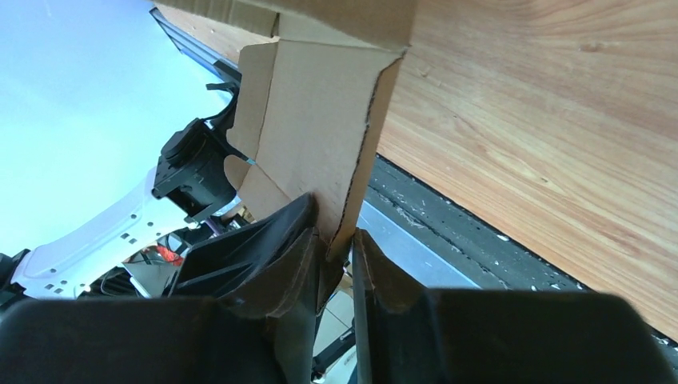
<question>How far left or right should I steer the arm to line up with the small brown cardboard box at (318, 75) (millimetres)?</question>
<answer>2 millimeters to the left or so.</answer>
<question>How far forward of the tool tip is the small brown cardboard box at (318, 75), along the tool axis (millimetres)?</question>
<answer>58 millimeters more.</answer>
